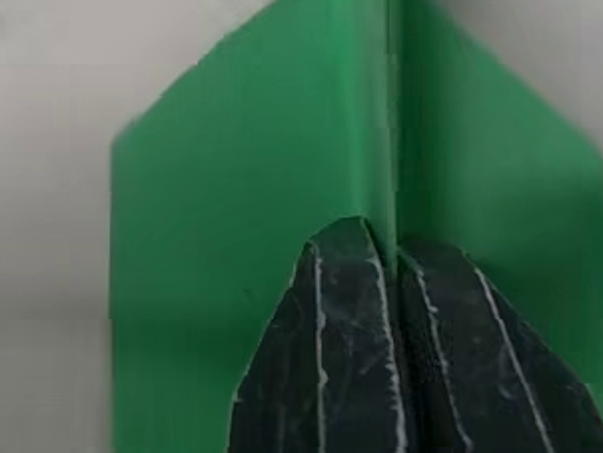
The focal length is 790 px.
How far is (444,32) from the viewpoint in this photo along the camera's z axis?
0.110m

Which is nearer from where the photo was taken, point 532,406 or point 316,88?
point 532,406

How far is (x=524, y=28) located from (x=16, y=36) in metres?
0.075

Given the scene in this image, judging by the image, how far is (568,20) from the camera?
111 millimetres

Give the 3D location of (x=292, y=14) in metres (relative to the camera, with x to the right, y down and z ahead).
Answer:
(-0.001, -0.031, 0.114)

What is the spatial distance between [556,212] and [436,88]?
0.024 metres

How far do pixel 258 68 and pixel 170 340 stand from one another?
0.040m

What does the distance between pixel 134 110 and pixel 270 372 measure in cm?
5.7

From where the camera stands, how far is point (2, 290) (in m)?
0.112

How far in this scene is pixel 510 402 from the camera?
0.066 m

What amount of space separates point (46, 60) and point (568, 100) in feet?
0.251

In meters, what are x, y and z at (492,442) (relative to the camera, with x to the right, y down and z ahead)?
(0.015, 0.017, 0.063)

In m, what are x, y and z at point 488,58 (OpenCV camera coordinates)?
(0.027, -0.024, 0.109)

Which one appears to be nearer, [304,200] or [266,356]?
[266,356]

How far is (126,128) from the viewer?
4.47 inches

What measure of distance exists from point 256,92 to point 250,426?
5.9cm

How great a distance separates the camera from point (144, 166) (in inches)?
4.46

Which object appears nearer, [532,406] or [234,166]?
[532,406]

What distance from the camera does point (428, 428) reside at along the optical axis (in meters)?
0.067

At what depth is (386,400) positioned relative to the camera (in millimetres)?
65

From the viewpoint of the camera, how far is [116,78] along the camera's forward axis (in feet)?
0.374
